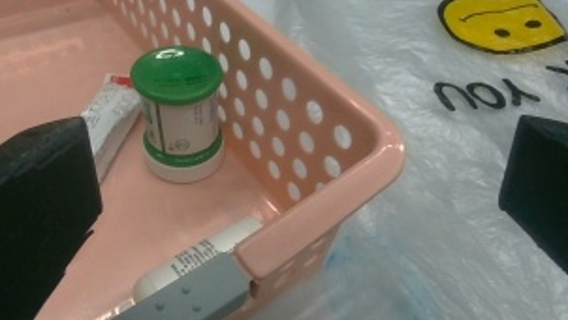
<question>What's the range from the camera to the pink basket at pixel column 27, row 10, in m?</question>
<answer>~0.283 meters.</answer>
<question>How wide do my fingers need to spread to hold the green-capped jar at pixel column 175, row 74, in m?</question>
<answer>~0.031 meters.</answer>
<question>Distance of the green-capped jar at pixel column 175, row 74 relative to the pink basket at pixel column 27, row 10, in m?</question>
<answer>~0.180 meters.</answer>
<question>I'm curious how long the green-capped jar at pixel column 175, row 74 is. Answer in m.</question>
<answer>~0.063 meters.</answer>
